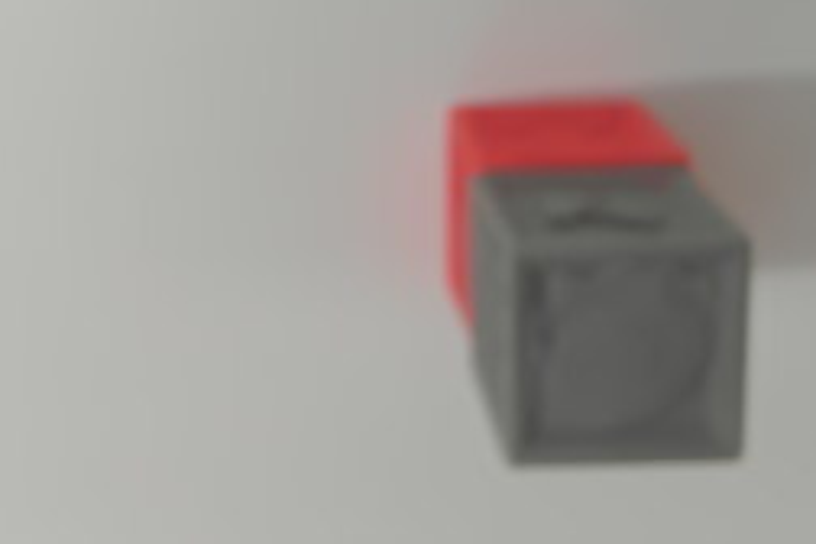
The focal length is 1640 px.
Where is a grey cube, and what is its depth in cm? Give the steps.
Pixel: (610, 276)
Opposite edges: (610, 173), (610, 461)
Size in the image = 461 - 173 = 288 px
Physical size: about 7.0 cm
Distance = focal length * physical size / size in the image = 1640 * 7.0 / 288 = 39.9 cm
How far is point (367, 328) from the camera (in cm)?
48.0
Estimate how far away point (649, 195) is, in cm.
39.7
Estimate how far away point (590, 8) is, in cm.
45.9
